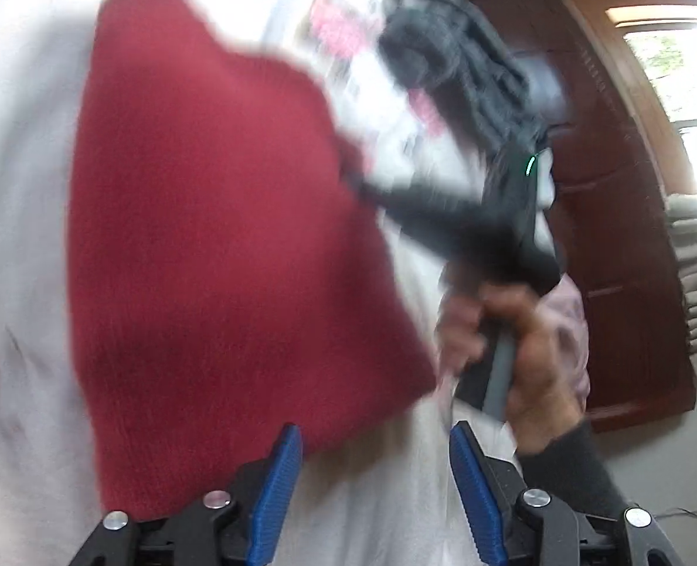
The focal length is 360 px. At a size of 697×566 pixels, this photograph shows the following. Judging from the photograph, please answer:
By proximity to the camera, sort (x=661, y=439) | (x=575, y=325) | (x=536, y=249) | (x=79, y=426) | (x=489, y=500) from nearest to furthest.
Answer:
(x=489, y=500)
(x=79, y=426)
(x=536, y=249)
(x=575, y=325)
(x=661, y=439)

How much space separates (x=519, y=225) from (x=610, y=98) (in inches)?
48.54

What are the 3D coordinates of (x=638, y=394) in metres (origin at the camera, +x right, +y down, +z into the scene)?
(0.928, 0.321, 0.846)

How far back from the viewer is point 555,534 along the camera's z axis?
0.05 m

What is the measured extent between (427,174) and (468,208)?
0.893 ft

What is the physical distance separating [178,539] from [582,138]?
52.09 inches

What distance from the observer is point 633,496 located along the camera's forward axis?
87.2 cm

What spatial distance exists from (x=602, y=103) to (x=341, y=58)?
110.1 centimetres

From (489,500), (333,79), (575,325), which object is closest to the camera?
(489,500)

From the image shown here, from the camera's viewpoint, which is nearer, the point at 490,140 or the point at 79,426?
the point at 79,426

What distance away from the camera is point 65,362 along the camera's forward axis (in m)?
0.12

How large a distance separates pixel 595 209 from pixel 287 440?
1176 mm

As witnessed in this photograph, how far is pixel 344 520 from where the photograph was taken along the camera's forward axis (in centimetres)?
21.4

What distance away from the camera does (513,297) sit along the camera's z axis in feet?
0.78

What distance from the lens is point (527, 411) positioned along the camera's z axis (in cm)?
24.9

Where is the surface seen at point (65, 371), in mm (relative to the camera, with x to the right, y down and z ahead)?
(-121, 31, 116)

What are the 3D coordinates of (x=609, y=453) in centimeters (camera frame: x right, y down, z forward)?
(93.9, 58.0, 94.3)

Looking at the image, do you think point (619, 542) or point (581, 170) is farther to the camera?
point (581, 170)

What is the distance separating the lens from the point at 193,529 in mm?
62

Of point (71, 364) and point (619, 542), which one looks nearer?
point (619, 542)

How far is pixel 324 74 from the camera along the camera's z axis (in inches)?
13.92

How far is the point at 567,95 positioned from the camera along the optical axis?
3.196 ft

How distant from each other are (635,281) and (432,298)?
92.1 cm
